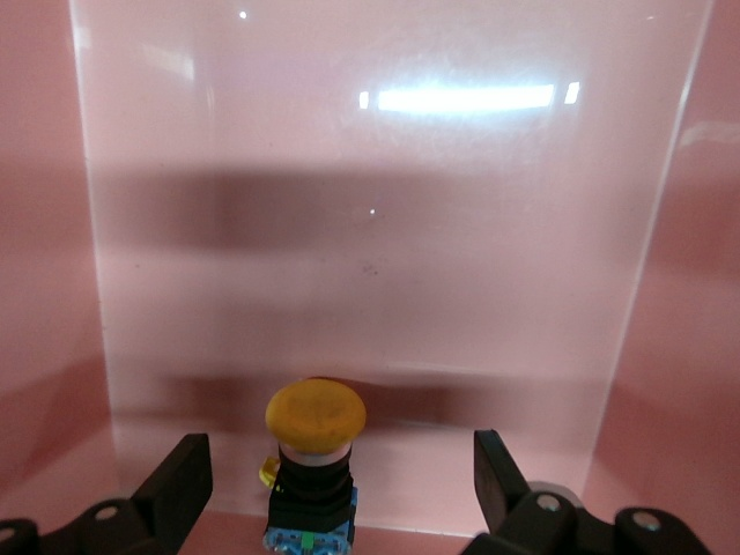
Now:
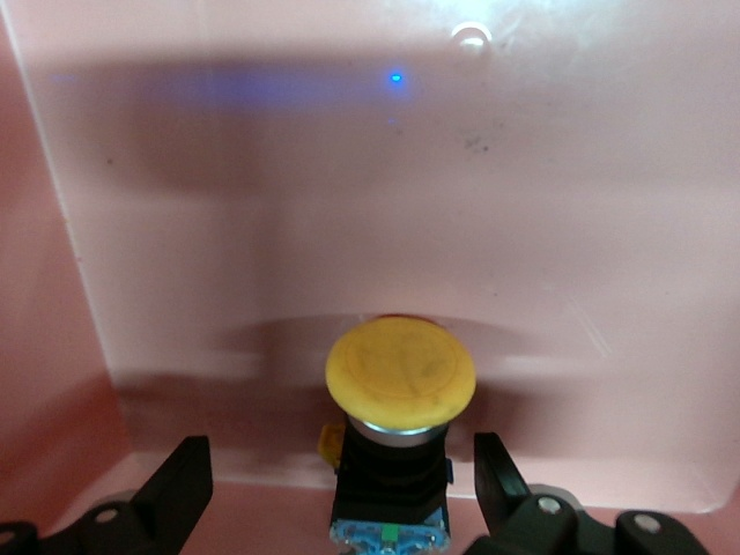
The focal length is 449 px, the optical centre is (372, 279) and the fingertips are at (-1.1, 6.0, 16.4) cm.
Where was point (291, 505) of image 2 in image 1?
[236, 527]
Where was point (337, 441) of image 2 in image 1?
[273, 469]
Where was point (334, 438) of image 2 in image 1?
[271, 467]
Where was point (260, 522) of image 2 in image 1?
[210, 539]
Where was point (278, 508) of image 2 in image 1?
[224, 529]
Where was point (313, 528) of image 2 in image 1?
[251, 545]
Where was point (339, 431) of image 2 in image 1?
[275, 462]
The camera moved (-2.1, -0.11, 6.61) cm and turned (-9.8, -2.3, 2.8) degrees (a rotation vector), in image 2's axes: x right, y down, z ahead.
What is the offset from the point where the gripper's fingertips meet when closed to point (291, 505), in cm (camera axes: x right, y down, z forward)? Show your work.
Match in image 1: (236, 527)
Lens distortion: small
With the camera's turn undone = (236, 527) rotated by (9.8, 2.3, -2.8) degrees = (274, 438)
Disparity in y = 438 - 505 = -67 px
Pixels from centre = 438 - 279 = 159 px
Depth = (focal length * move down - pixels from centre * move ahead) / disparity = (449 * (-0.11) - 159 * 6.61) / (-67) = (-49.39 - 1050.99) / (-67) = -1100.38 / (-67) = 16.4 cm
Right of the camera ~ -3.0 cm
Down from the camera ~ 8.4 cm
From the fingertips = (right, down, depth) - fingertips = (-3.0, 8.4, 16.4) - (-1.1, 6.0, 16.4) = (-1.9, 2.4, 0.0) cm
Between the fingers? no
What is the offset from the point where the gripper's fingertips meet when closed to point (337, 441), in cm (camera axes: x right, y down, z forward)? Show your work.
Match in image 1: (273, 469)
Lens distortion: small
With the camera's turn undone = (273, 469) rotated by (9.8, 2.3, -2.8) degrees = (304, 387)
Disparity in y = 387 - 441 = -54 px
Pixels from centre = 387 - 279 = 108 px
Depth = (focal length * move down - pixels from centre * move ahead) / disparity = (449 * (-0.11) - 108 * 6.61) / (-54) = (-49.39 - 713.88) / (-54) = -763.27 / (-54) = 14.1 cm
Right of the camera = (x - centre x) * depth / focal length = (337 - 372) * 14.1 / 449 = -1.1 cm
Down from the camera = (y - centre y) * depth / focal length = (441 - 279) * 14.1 / 449 = 5.1 cm
From the fingertips = (right, down, depth) - fingertips = (-1.1, 5.1, 14.1) - (-1.1, 6.0, 16.4) = (0.0, -0.9, -2.3) cm
Between the fingers? maybe
